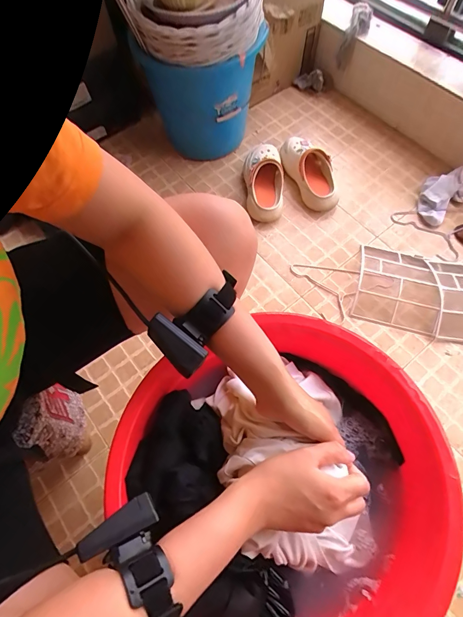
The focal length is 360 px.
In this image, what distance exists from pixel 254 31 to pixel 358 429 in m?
0.947

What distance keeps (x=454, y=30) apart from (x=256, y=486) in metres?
1.229

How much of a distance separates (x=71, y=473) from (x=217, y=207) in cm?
69.3

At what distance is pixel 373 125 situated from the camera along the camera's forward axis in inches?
46.05

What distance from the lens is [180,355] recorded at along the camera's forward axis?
375 mm

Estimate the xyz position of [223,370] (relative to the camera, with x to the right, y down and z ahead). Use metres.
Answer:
(-0.012, 0.091, 0.519)

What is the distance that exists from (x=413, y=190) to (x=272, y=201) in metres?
0.444

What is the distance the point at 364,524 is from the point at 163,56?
1005 millimetres

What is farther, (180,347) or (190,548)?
(180,347)

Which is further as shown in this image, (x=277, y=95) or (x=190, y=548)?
(x=277, y=95)

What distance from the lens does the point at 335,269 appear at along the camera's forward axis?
1.006 meters

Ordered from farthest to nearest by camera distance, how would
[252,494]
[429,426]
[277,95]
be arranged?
[277,95], [429,426], [252,494]

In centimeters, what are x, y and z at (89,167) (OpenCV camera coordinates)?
(-12.6, -12.5, 31.4)

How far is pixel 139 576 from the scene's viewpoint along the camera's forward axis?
28.0cm

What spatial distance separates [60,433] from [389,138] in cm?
124.3

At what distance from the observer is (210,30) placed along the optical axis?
77.4cm

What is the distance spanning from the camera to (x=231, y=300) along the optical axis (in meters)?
0.394

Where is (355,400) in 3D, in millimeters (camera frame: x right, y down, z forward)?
(179, 133, 513)

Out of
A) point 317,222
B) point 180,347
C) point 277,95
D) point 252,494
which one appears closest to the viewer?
point 252,494

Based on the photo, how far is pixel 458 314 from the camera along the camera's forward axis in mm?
895

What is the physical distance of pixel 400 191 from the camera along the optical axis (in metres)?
1.093

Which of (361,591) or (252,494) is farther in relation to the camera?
(361,591)

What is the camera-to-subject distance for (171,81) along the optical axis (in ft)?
2.973
